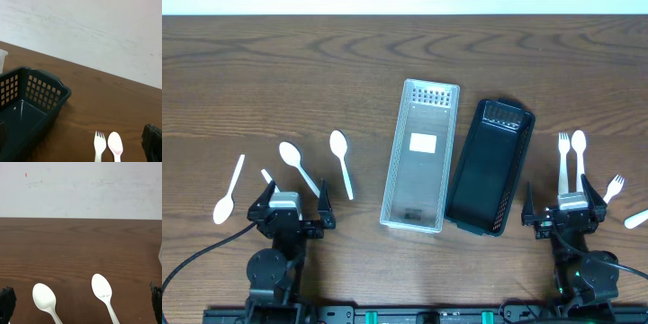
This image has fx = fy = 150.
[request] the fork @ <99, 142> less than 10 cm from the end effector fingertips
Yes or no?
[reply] no
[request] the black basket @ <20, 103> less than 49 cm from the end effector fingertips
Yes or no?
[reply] yes
